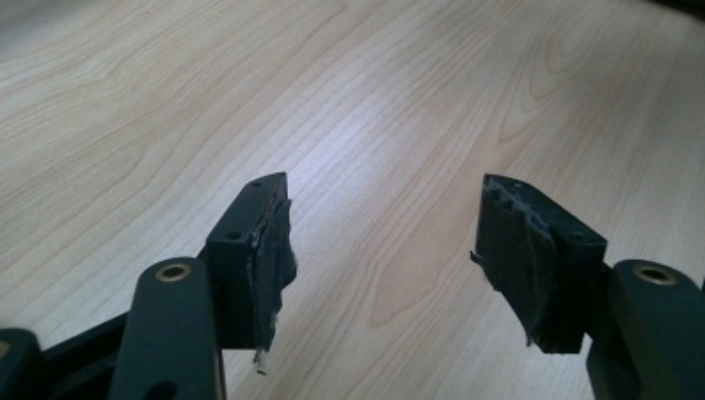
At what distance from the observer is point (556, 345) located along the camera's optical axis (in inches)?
3.11

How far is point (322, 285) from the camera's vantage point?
0.550ft

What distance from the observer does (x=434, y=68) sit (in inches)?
9.28

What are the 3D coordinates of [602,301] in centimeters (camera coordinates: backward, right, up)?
(-7.0, 4.5, -1.8)

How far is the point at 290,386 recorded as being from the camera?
0.15 metres

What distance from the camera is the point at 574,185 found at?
8.56 inches

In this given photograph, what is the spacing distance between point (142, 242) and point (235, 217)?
10.2cm

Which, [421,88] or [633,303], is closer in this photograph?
[633,303]

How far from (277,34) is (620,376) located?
0.726 feet

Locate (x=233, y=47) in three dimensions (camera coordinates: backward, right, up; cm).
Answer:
(-21.4, -6.7, 8.6)

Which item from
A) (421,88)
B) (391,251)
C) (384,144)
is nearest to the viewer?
(391,251)

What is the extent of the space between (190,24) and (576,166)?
0.23m

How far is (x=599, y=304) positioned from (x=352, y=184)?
0.431 ft

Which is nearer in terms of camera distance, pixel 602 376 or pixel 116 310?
pixel 602 376

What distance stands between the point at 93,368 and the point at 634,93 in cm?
32.3

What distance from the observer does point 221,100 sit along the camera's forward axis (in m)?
0.20

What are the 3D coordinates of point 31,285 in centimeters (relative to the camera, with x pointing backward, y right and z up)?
(-14.6, -12.4, -3.3)

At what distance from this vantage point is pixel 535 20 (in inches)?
10.81

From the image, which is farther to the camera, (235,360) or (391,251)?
(391,251)

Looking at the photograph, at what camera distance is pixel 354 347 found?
0.523 ft

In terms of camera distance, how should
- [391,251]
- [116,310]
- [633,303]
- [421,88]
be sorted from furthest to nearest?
1. [421,88]
2. [391,251]
3. [116,310]
4. [633,303]

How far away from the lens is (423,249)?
0.603 ft

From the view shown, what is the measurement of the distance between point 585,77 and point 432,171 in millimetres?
143
